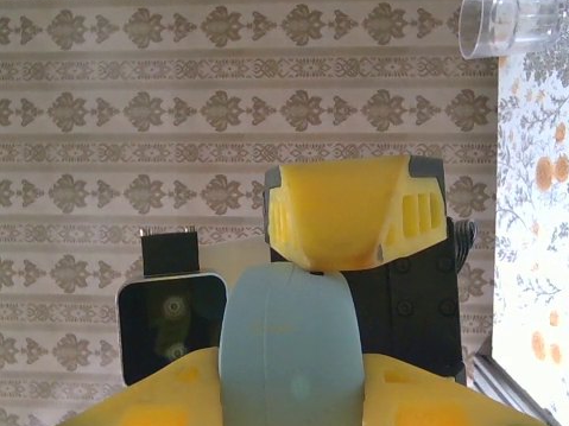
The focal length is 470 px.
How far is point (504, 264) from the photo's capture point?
648 millimetres

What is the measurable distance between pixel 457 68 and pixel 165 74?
0.488 meters

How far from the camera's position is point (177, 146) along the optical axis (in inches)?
31.25

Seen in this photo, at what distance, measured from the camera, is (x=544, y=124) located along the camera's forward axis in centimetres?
52.7

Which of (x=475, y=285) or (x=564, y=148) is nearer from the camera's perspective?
(x=564, y=148)

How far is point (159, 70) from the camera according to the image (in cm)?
78.7

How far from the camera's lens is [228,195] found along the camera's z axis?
2.604ft

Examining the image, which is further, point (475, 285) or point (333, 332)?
point (475, 285)

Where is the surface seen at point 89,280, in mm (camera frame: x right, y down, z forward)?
(-344, 119, 822)

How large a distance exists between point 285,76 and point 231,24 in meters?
0.128

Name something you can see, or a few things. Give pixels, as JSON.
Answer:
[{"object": "clear tumbler", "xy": [510, 13]}]

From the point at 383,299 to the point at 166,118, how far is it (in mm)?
694

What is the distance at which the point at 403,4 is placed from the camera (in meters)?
0.749

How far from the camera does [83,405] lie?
2.758 ft

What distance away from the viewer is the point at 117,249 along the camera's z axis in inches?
32.05

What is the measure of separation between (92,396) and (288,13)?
75.6 cm

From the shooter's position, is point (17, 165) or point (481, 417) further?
point (17, 165)

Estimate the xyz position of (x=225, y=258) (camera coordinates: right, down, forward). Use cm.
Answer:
(-2.4, 1.8, 19.1)
